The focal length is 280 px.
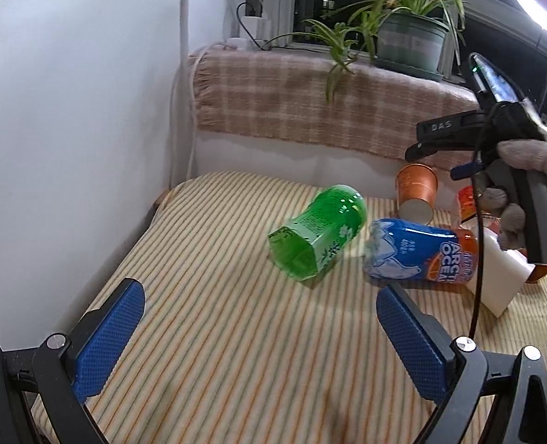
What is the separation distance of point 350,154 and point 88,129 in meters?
0.374

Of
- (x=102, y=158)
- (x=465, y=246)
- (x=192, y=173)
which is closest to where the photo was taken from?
(x=465, y=246)

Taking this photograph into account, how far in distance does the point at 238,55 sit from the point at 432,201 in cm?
35.7

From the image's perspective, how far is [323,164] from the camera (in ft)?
1.477

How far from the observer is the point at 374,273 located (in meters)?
0.273

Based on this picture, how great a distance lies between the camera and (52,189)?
0.716 feet

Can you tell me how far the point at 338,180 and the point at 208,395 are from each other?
1.239ft

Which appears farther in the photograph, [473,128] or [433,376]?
[473,128]

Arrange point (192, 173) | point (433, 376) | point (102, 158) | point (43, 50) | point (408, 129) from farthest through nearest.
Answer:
point (192, 173) > point (408, 129) > point (102, 158) > point (43, 50) > point (433, 376)

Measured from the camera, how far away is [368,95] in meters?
0.364

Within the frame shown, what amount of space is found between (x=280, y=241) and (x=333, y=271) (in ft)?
0.224

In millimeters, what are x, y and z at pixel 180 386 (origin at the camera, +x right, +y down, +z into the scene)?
(-69, 129, 182)

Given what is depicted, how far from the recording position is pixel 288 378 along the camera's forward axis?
198 mm

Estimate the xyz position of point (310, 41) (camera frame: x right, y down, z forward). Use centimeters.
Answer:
(16.0, -72.2, 96.1)

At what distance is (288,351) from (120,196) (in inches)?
11.17

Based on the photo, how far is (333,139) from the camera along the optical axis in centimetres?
41.7

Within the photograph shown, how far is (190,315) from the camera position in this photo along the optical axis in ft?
0.784

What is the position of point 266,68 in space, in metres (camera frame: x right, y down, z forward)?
(-0.008, -0.227, 0.372)

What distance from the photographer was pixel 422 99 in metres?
0.346

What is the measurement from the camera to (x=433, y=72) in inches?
15.37

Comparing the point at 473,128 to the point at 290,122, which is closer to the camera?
the point at 473,128

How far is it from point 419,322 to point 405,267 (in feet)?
0.644

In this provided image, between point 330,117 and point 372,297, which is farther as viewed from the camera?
point 330,117
